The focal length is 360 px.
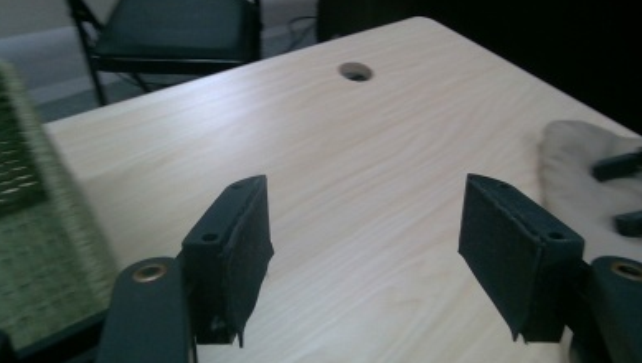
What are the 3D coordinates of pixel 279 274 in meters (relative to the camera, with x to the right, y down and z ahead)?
(-0.033, 0.074, 0.287)

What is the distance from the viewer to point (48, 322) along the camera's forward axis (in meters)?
0.244

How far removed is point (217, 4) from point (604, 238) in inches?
44.06

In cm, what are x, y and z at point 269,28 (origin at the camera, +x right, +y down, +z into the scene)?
(-26.2, -78.7, 183.3)

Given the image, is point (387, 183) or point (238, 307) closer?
point (238, 307)

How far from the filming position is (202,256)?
69 mm

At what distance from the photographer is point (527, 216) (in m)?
0.075

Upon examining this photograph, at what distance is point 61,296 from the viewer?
0.256 meters

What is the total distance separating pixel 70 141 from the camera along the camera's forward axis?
0.356 meters

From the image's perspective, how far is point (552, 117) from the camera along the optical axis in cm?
48.0

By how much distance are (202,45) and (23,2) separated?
70.0cm

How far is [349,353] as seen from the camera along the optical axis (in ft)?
0.832

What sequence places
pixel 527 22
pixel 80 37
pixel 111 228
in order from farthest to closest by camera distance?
pixel 527 22 → pixel 80 37 → pixel 111 228

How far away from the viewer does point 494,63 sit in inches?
22.15

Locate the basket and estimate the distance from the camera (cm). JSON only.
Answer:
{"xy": [23, 253], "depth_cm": 27.5}

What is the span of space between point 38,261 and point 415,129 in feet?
1.253

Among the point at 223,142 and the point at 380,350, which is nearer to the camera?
the point at 380,350

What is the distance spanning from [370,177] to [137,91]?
4.302ft
